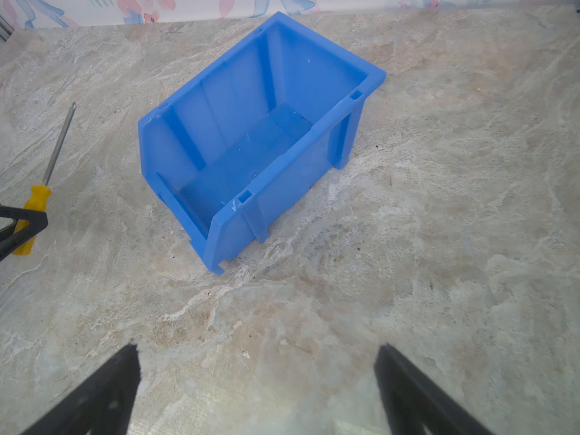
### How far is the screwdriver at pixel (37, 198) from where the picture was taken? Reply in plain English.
The scene depth at the screwdriver at pixel (37, 198) is 22.8 cm.

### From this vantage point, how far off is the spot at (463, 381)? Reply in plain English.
The scene depth at the spot at (463, 381) is 25.3 cm.

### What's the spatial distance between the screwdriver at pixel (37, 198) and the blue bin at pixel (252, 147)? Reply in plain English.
The blue bin at pixel (252, 147) lies at a distance from the screwdriver at pixel (37, 198) of about 25.2 cm.

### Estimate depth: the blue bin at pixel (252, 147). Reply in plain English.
The scene depth at the blue bin at pixel (252, 147) is 35.8 cm.

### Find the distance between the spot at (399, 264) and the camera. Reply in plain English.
The camera sees the spot at (399, 264) at a depth of 29.3 cm.

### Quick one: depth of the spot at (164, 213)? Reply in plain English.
The z-distance from the camera to the spot at (164, 213) is 33.3 cm.

